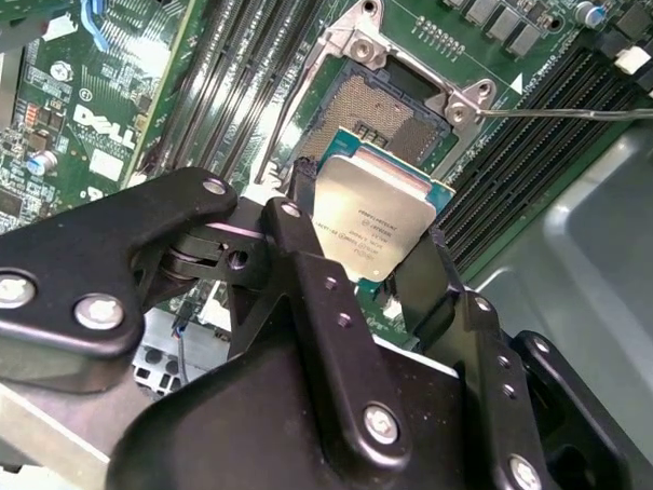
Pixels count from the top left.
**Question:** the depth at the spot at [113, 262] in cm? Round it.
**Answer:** Around 7cm.

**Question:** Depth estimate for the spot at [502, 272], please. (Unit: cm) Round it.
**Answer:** Around 21cm.

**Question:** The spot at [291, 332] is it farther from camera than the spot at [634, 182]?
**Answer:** Nope.

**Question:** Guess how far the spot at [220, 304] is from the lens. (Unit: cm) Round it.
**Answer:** Around 18cm.

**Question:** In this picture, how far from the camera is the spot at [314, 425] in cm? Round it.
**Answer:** Around 6cm.

